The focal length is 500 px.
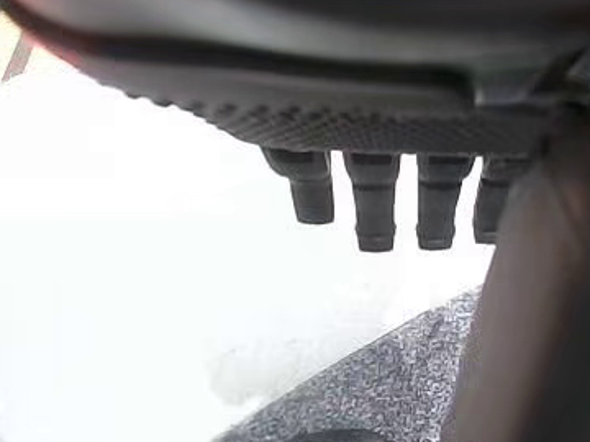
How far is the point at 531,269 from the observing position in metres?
0.06

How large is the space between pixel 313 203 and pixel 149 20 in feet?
0.49

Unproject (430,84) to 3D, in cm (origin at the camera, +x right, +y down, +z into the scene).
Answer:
(1.8, -1.8, 6.6)

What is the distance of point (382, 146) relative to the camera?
0.294ft

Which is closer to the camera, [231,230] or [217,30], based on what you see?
[217,30]

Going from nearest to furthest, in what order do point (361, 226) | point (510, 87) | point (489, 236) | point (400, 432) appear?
point (510, 87) < point (489, 236) < point (361, 226) < point (400, 432)

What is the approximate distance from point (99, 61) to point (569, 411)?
0.08 metres

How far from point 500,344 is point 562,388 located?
12 millimetres

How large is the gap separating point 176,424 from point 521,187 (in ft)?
1.64

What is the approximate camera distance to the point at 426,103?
6.9cm

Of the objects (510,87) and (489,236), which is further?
(489,236)

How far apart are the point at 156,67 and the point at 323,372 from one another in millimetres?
465

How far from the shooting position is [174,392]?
512mm

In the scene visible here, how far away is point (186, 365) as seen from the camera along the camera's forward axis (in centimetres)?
52.0

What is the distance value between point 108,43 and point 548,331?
69 mm

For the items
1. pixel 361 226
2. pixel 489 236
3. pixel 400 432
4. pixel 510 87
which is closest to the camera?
pixel 510 87

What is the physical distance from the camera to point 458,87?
65 mm

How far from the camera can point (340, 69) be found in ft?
0.22

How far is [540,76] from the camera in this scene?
59 millimetres

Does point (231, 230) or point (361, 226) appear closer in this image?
point (361, 226)

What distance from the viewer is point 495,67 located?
6.1 cm

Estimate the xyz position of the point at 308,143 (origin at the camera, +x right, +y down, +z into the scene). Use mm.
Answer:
(3, -14, 94)

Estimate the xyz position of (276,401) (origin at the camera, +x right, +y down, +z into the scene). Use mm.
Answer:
(-18, 180, 495)
